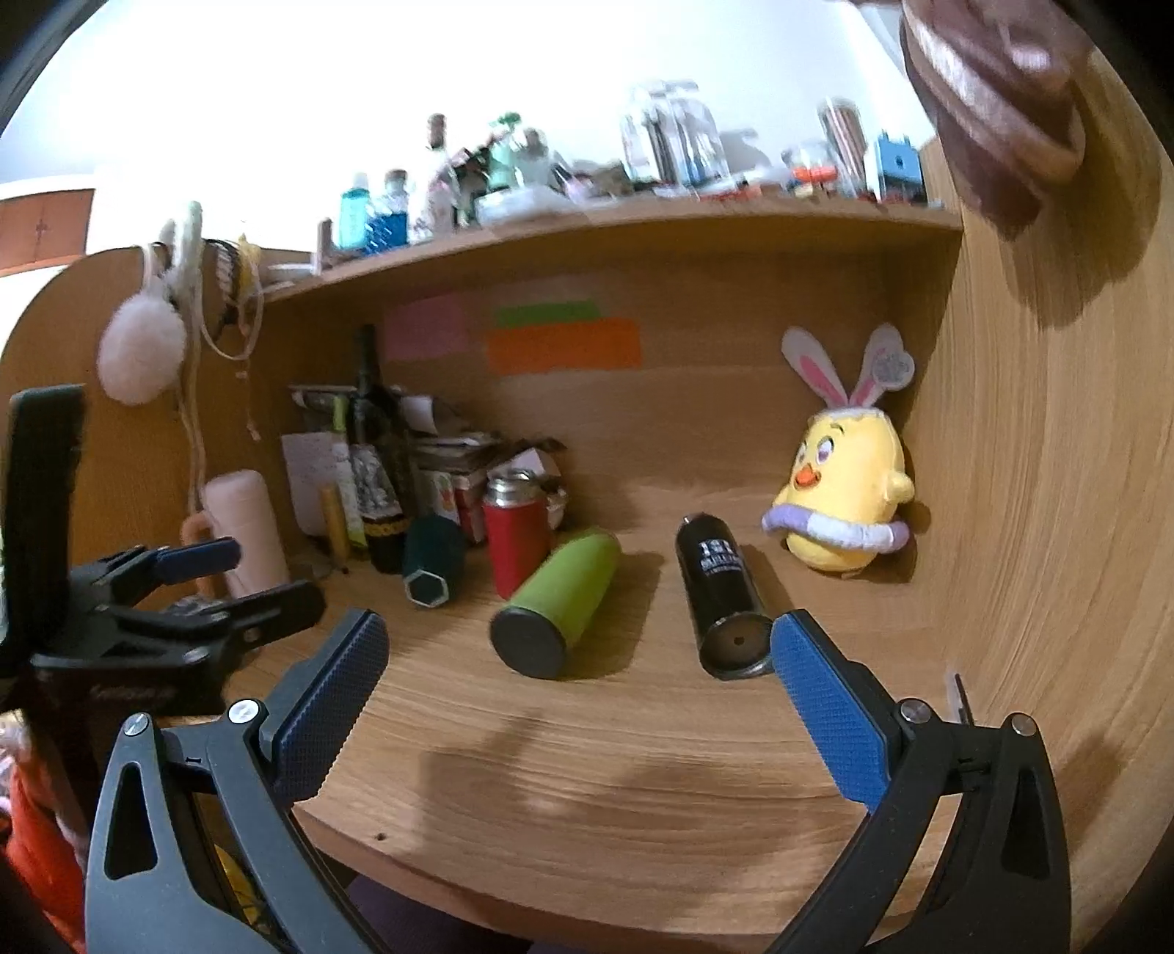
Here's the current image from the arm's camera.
If this shot were printed on clear film and looked at from the back, would the red cup at 515,501 appear on the left or right of the yellow chick toy at 845,488?
Answer: right
To swap the red cup at 515,501 and the yellow chick toy at 845,488, which way should someone at the camera slide the yellow chick toy at 845,488, right or left?
Answer: left
